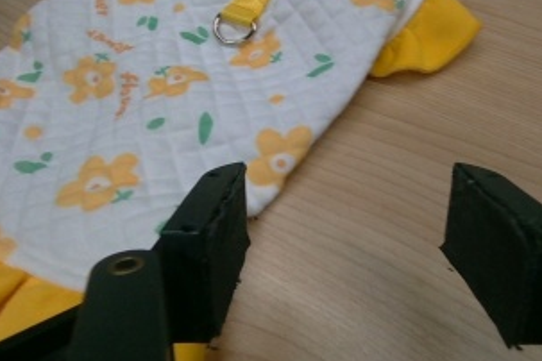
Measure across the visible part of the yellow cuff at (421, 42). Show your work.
Physical size ≈ 2.6 cm
Opposite edges: (405, 29), (446, 63)
Size in the image = √((446 - 405)² + (63 - 29)²) = 53 px
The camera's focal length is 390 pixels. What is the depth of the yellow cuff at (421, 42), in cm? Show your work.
Depth = focal length × physical size / size in the image = 390 × 2.6 / 53 = 19.1 cm
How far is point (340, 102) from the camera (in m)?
0.169
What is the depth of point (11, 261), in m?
0.132
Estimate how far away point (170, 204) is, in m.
0.139
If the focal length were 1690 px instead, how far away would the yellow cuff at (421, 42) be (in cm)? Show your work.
Depth = focal length × physical size / size in the image = 1690 × 2.6 / 53 = 82.9 cm
